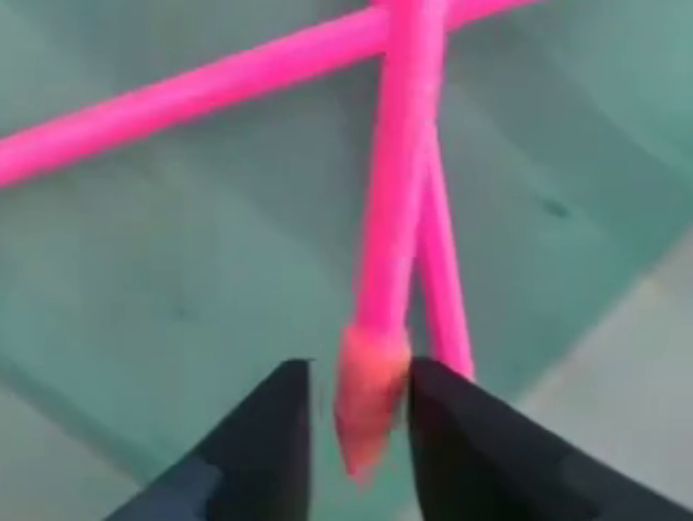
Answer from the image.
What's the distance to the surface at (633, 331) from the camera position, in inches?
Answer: 6.4
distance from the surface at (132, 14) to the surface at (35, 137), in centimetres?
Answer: 3.0
